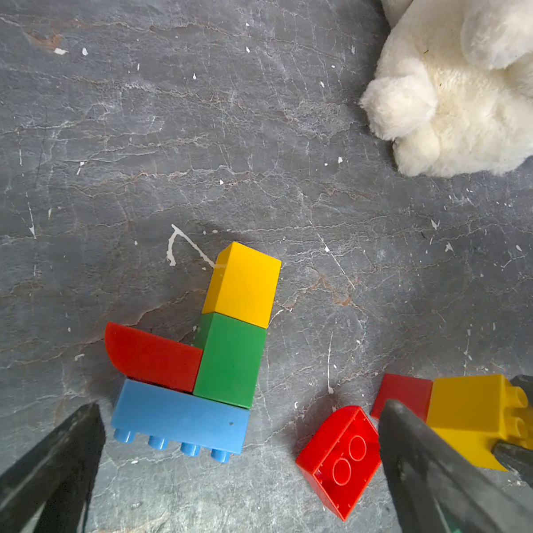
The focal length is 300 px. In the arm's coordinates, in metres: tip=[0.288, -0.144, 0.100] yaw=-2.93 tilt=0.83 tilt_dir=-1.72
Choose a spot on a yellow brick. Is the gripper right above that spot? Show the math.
Yellow brick: at (242, 287)
Spot straight below the gripper: (199, 399)
Error right in the image: about 0.022 m
Error up in the image: about 0.053 m
Image right, in the arm's axes = (cos(yaw), sin(yaw)) = (cos(-2.93), sin(-2.93)) = (-0.978, -0.210)
Image up, in the arm's axes = (-sin(yaw), cos(yaw)) = (0.210, -0.978)
Move = error right * image right + error up * image up = 0.022 * (-0.978, -0.210) + 0.053 * (0.210, -0.978) = (-0.010, -0.056) m
Target = tip + move = (0.288, -0.144) + (-0.010, -0.056) = (0.278, -0.200) m
Length of the move = sqrt((-0.010)^2 + (-0.056)^2) = 0.057 m
Lined up (within 0.02 m)? 0.057 >= 0.02, so no
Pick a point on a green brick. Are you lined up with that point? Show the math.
Green brick: at (230, 341)
Spot straight below the gripper: (199, 399)
Error right in the image: about 0.015 m
Error up in the image: about 0.025 m
Image right, in the arm's axes = (cos(yaw), sin(yaw)) = (cos(-2.93), sin(-2.93)) = (-0.978, -0.210)
Image up, in the arm's axes = (-sin(yaw), cos(yaw)) = (0.210, -0.978)
Move = error right * image right + error up * image up = 0.015 * (-0.978, -0.210) + 0.025 * (0.210, -0.978) = (-0.009, -0.028) m
Target = tip + move = (0.288, -0.144) + (-0.009, -0.028) = (0.279, -0.172) m
Length of the move = sqrt((-0.009)^2 + (-0.028)^2) = 0.029 m
Lined up (within 0.02 m)? 0.029 >= 0.02, so no
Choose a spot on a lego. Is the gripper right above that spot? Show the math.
Lego: at (337, 461)
Spot straight below the gripper: (199, 399)
Error right in the image: about 0.084 m
Error up in the image: about -0.037 m
Image right, in the arm's axes = (cos(yaw), sin(yaw)) = (cos(-2.93), sin(-2.93)) = (-0.978, -0.210)
Image up, in the arm's axes = (-sin(yaw), cos(yaw)) = (0.210, -0.978)
Move = error right * image right + error up * image up = 0.084 * (-0.978, -0.210) + (-0.037) * (0.210, -0.978) = (-0.090, 0.019) m
Target = tip + move = (0.288, -0.144) + (-0.090, 0.019) = (0.198, -0.125) m
Length of the move = sqrt((-0.090)^2 + 0.019^2) = 0.092 m
Lined up (within 0.02 m)? 0.092 >= 0.02, so no
